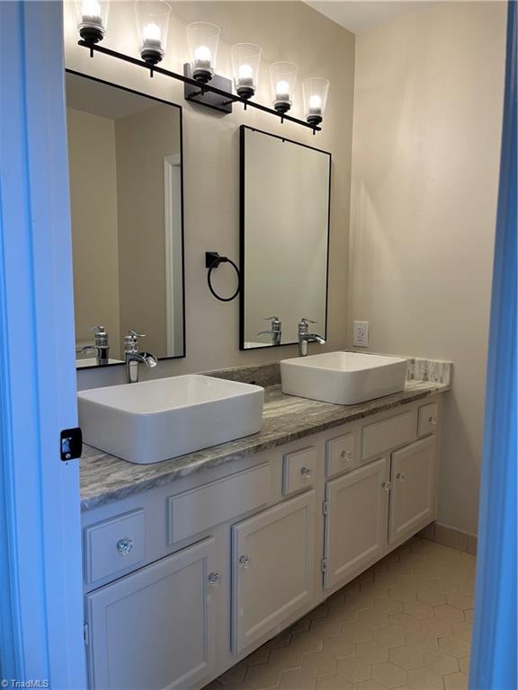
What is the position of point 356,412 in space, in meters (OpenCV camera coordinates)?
(0.35, 0.24, 1.85)

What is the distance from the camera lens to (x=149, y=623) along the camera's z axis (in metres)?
1.27

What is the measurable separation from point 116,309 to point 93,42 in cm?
79

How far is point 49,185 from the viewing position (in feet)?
2.80

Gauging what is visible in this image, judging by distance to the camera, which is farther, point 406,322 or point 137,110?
point 406,322

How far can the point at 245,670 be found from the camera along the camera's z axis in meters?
1.69

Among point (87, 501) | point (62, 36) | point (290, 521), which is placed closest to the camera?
point (62, 36)

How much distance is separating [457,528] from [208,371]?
145cm

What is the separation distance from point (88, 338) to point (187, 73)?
0.99 m

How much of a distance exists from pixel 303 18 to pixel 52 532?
2304 millimetres

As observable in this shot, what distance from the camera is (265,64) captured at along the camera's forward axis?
213cm

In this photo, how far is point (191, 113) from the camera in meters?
1.88

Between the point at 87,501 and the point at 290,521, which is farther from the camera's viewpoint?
the point at 290,521

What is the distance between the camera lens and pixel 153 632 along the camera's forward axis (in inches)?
50.2

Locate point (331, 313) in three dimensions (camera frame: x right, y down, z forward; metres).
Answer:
(0.37, -0.16, 2.64)

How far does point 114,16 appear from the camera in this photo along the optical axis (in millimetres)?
1612

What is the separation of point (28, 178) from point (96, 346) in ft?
2.99

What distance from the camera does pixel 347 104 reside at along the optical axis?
102 inches

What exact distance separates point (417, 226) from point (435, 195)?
0.52 feet

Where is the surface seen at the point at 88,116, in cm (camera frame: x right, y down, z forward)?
(-53, -71, 161)

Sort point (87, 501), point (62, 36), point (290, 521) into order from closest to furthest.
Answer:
1. point (62, 36)
2. point (87, 501)
3. point (290, 521)

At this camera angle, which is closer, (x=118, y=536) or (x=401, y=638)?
(x=118, y=536)

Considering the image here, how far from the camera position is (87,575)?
3.69ft
